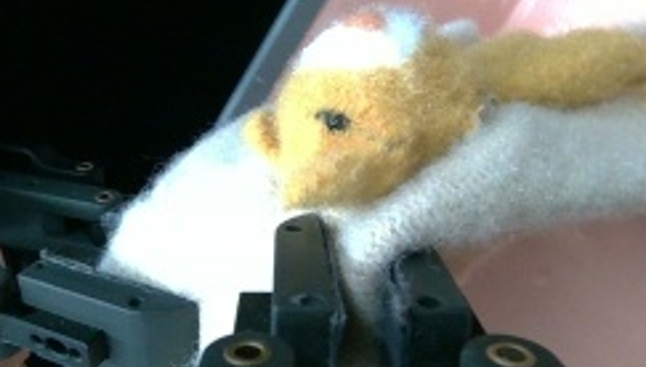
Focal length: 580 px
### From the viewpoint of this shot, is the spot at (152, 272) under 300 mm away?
Yes.

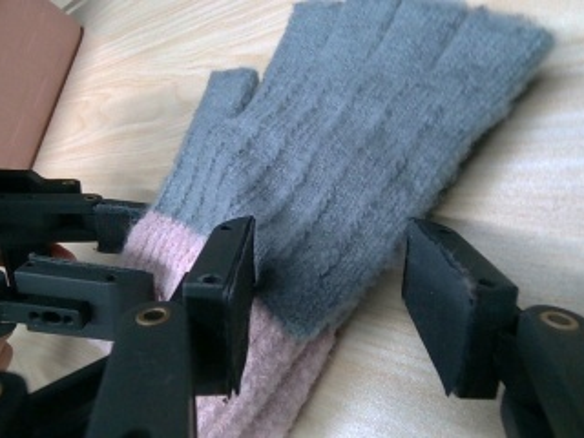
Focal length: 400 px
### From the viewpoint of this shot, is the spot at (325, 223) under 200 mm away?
Yes.

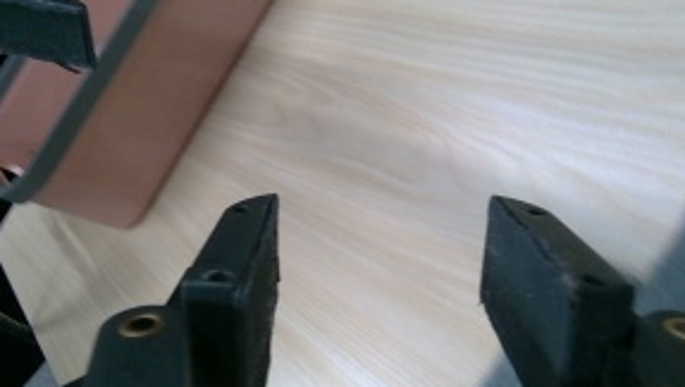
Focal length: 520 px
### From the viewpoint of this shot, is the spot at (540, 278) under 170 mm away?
Yes.

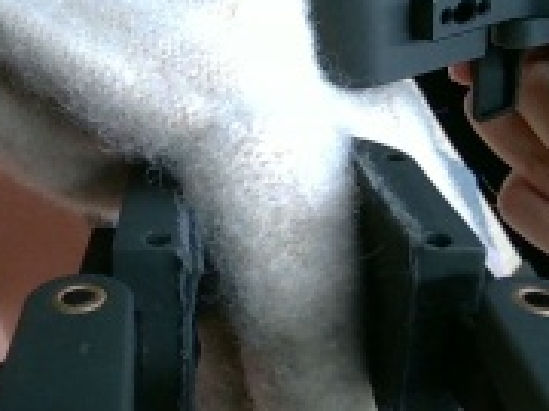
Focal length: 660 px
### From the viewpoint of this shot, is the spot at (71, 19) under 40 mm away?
No.

